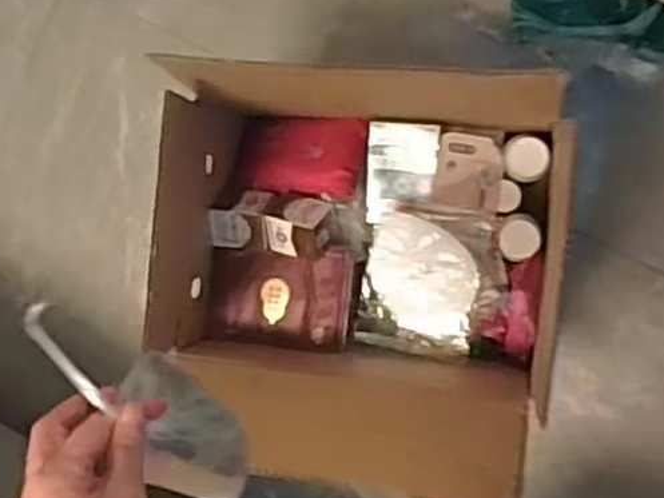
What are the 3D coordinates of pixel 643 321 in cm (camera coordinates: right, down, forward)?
(36.2, 8.4, 102.6)

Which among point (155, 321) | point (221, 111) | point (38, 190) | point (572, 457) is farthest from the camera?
point (38, 190)

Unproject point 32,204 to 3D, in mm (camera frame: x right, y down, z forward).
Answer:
(-398, -59, 1168)

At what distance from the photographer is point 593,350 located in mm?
1046

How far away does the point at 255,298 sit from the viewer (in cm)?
95.3

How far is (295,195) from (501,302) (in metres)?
0.244

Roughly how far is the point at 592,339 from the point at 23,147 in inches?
30.13

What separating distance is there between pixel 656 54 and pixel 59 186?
0.750 m

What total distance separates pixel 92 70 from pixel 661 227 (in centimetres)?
73.0

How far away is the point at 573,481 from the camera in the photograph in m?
1.053

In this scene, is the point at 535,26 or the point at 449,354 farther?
the point at 449,354

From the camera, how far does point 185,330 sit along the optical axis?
0.875 meters

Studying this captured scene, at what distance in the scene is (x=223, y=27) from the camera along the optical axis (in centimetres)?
112.7

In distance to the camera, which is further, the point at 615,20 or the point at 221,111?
the point at 221,111

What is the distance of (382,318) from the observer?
935 mm

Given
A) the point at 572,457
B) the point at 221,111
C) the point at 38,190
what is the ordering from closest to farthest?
the point at 221,111, the point at 572,457, the point at 38,190

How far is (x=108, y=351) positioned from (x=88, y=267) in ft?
0.376

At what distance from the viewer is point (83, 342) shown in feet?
3.893

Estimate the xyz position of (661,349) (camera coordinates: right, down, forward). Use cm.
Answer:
(38.0, 11.5, 101.7)

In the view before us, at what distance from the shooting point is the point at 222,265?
96.9 cm

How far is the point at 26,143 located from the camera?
116.0 cm

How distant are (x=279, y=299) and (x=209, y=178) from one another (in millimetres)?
149

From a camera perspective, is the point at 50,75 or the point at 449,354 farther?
the point at 50,75
